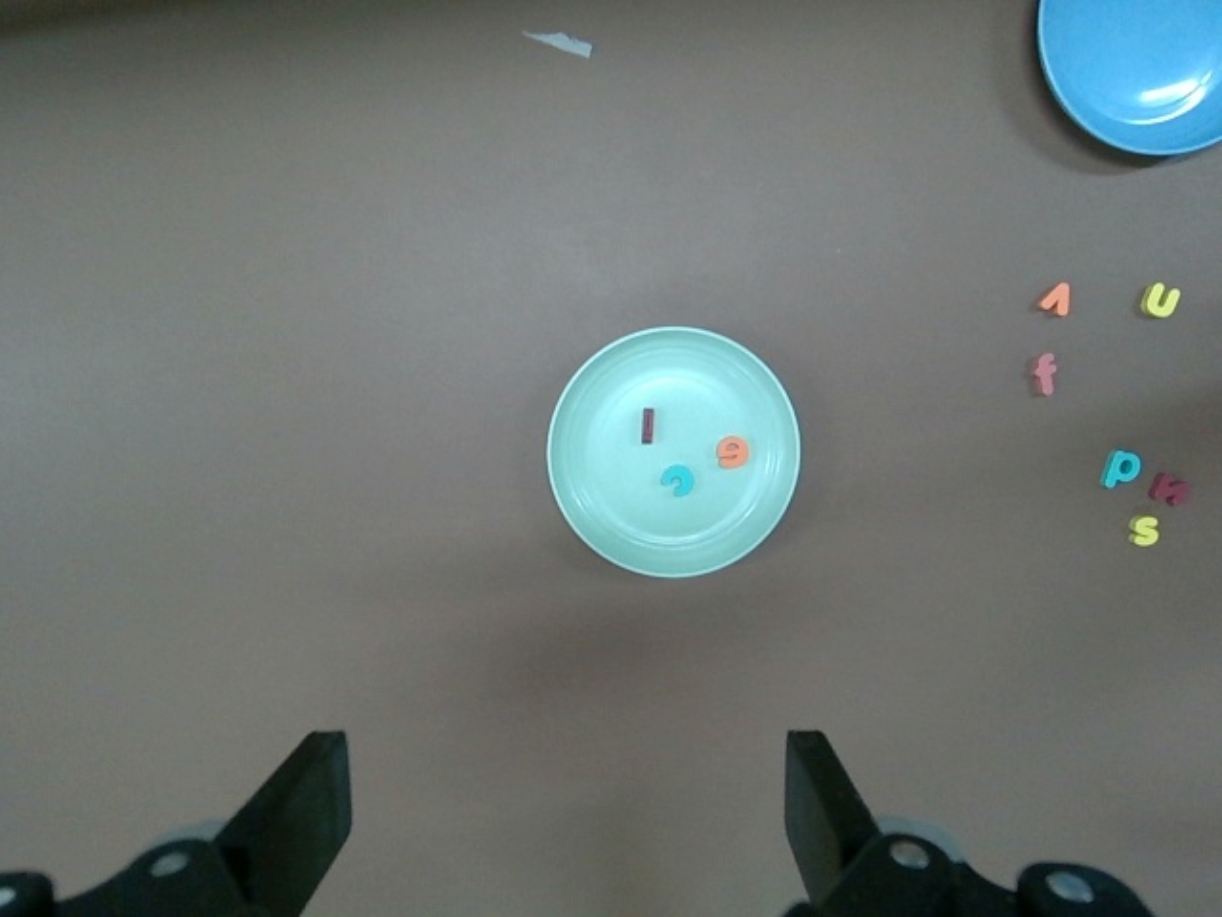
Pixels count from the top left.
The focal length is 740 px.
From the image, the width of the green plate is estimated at 197 mm.
